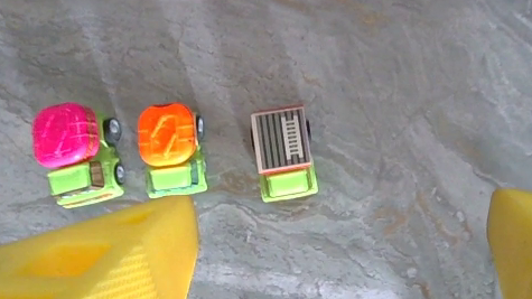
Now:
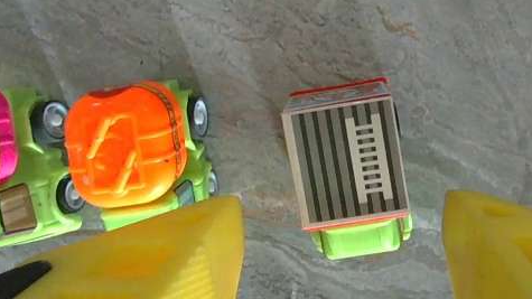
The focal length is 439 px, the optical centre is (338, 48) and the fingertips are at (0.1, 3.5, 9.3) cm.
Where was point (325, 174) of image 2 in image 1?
[270, 145]
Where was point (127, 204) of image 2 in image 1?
[167, 164]
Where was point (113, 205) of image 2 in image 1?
[160, 164]
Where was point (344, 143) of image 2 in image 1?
[280, 130]
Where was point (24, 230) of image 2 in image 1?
[99, 186]
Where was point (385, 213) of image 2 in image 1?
[300, 164]
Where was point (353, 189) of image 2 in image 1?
[284, 152]
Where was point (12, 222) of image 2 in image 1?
[95, 180]
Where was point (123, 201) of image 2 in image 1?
[166, 161]
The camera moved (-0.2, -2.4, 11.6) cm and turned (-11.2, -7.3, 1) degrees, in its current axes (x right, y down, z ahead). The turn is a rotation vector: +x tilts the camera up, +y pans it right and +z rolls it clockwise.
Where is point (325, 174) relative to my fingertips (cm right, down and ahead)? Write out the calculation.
In image 1: (270, 145)
Lens distortion: small
Without the rotation = (270, 145) rotated by (11.2, 7.3, -1) degrees = (328, 58)
Shift in y = 58 - 174 = -116 px
Pixels from centre = 58 - 48 = 10 px
Depth = (focal length × move down - pixels from centre × move ahead) / shift = (439 × (-2.4) - 10 × 11.6) / (-116) = (-1053.6 - 116) / (-116) = -1169.6 / (-116) = 10.1 cm
Right of the camera = (x - centre x) × depth / focal length = (325 - 338) × 10.1 / 439 = -0.3 cm
Down from the camera = (y - centre y) × depth / focal length = (174 - 48) × 10.1 / 439 = 2.9 cm
Offset = (right, down, depth) - fingertips = (-0.3, 2.9, 10.1) - (0.1, 3.5, 9.3) = (-0.4, -0.6, 0.8) cm
Would closing now pinch that exact spot? maybe
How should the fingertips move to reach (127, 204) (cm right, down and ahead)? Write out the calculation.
In image 1: (167, 164)
Lens distortion: small
Without the rotation = (167, 164) rotated by (11.2, 7.3, -1) degrees = (234, 75)
Shift in y = 75 - 204 = -129 px
Pixels from centre = 75 - 48 = 27 px
Depth = (focal length × move down - pixels from centre × move ahead) / shift = (439 × (-2.4) - 27 × 11.6) / (-129) = (-1053.6 - 313.2) / (-129) = -1366.8 / (-129) = 10.6 cm
Right of the camera = (x - centre x) × depth / focal length = (127 - 338) × 10.6 / 439 = -5.1 cm
Down from the camera = (y - centre y) × depth / focal length = (204 - 48) × 10.6 / 439 = 3.8 cm
Offset = (right, down, depth) - fingertips = (-5.1, 3.8, 10.6) - (0.1, 3.5, 9.3) = (-5.2, 0.3, 1.3) cm
Would closing now pinch that exact spot? no
